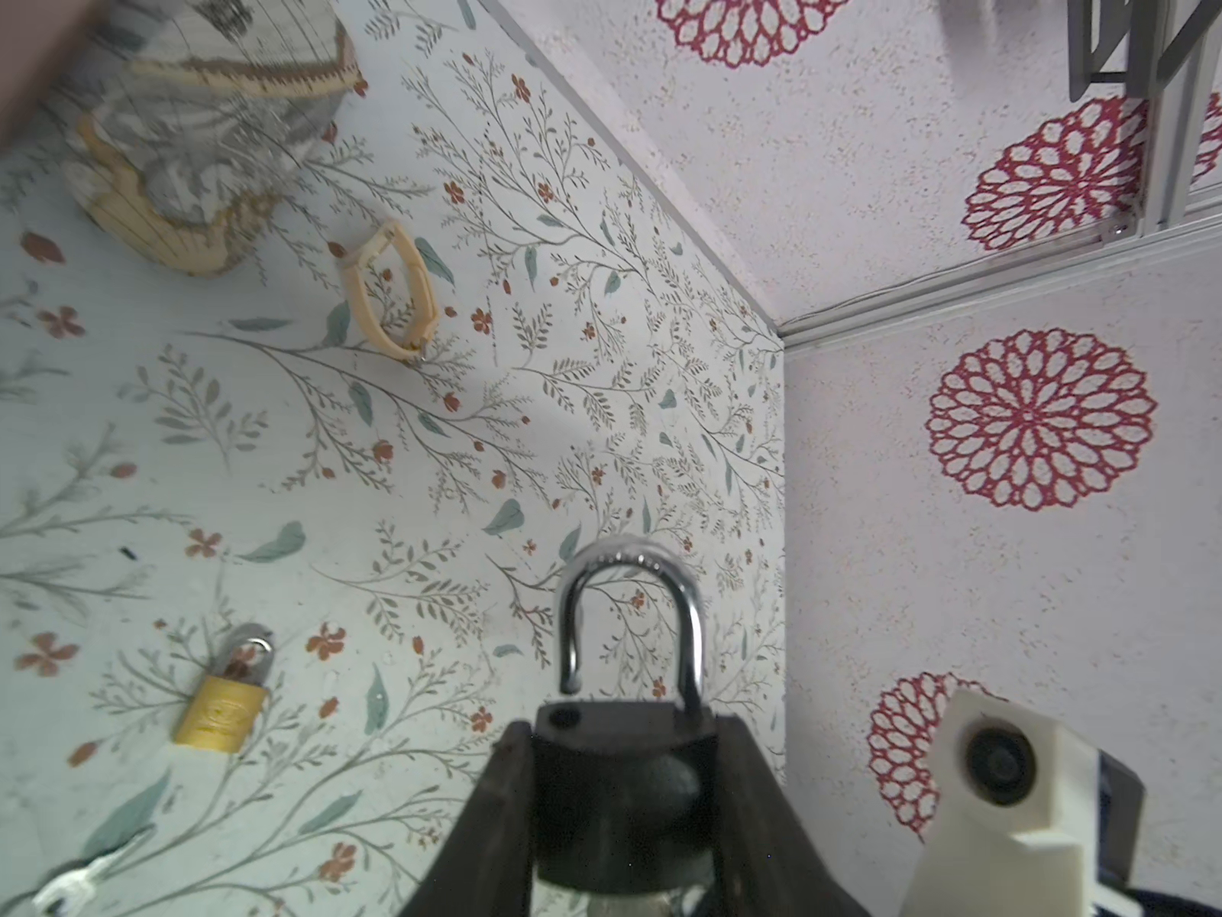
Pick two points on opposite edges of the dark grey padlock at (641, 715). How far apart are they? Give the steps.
Real size ≈ 3.1 cm
Opposite edges: (537, 715), (713, 715)
Size in the image = 713 - 537 = 176 px
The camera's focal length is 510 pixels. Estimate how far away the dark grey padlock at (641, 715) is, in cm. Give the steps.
Distance = focal length × real size / size in the image = 510 × 3.1 / 176 = 9.0 cm
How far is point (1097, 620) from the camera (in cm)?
51.0
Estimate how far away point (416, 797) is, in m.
0.276
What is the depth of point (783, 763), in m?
0.599
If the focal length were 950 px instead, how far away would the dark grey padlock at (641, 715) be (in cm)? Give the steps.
Distance = focal length × real size / size in the image = 950 × 3.1 / 176 = 16.7 cm
